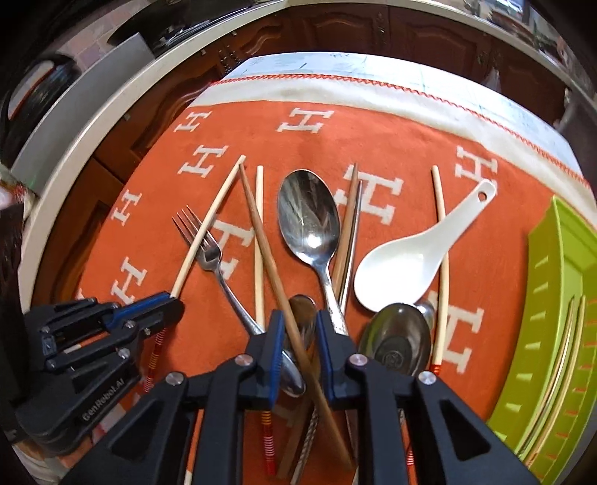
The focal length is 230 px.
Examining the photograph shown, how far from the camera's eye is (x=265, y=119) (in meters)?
0.22

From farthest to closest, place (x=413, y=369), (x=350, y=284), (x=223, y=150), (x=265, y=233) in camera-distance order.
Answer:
1. (x=223, y=150)
2. (x=265, y=233)
3. (x=350, y=284)
4. (x=413, y=369)

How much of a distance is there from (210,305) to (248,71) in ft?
1.28

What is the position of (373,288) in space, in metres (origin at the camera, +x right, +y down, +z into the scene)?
(0.043, 0.018, 0.127)

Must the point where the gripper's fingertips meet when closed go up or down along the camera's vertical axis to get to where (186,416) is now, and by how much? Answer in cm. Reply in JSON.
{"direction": "down", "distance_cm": 1.7}

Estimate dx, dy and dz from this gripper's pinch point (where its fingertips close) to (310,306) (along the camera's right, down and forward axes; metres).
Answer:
(0.006, -0.007, 0.007)

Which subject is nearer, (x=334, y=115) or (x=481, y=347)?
(x=481, y=347)

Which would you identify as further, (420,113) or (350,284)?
(420,113)

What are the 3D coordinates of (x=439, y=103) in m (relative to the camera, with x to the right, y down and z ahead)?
(0.164, -0.180, 0.184)

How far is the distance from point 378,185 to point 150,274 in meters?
0.21

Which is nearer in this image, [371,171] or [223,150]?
[371,171]

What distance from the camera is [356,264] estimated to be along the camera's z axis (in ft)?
0.47

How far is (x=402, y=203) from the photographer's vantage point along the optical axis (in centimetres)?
15.2

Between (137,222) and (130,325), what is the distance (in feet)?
0.49

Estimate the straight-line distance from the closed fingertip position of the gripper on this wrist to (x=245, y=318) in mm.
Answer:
40

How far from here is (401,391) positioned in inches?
2.53

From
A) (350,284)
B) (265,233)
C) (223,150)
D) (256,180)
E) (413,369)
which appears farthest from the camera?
(223,150)

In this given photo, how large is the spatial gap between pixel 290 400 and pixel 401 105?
288 mm

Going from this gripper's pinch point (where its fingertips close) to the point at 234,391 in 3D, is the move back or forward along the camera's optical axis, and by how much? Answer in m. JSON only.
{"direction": "back", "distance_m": 0.069}

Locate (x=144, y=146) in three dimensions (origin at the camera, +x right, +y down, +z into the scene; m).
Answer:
(-0.299, -0.214, 0.329)

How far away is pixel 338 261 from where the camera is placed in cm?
14.4

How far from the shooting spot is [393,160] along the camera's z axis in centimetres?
16.7

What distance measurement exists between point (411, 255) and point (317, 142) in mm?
129

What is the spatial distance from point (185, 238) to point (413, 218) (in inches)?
7.23

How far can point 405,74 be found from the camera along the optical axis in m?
0.22

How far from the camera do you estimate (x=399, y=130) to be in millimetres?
177

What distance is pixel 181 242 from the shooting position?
0.18 m
